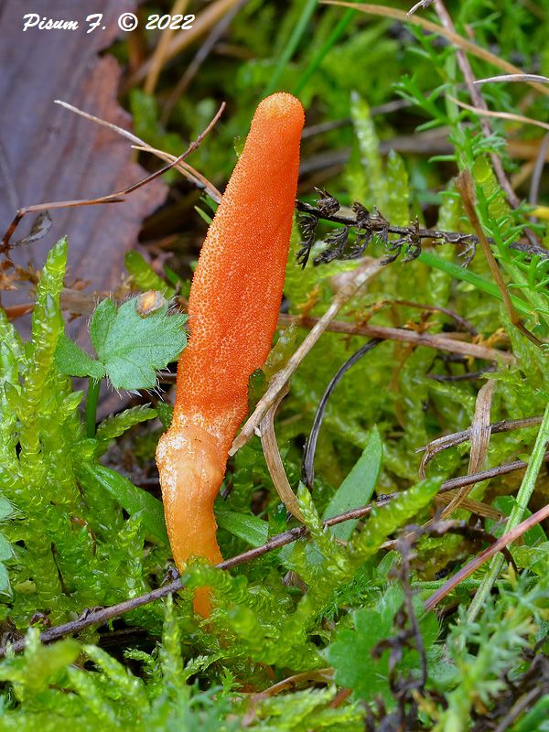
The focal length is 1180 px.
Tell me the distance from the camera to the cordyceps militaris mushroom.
94 mm.

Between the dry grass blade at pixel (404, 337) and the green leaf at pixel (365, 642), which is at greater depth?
The dry grass blade.

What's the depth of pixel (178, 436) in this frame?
95 mm.

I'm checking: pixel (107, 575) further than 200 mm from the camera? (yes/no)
No.

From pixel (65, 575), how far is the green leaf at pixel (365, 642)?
28 mm.

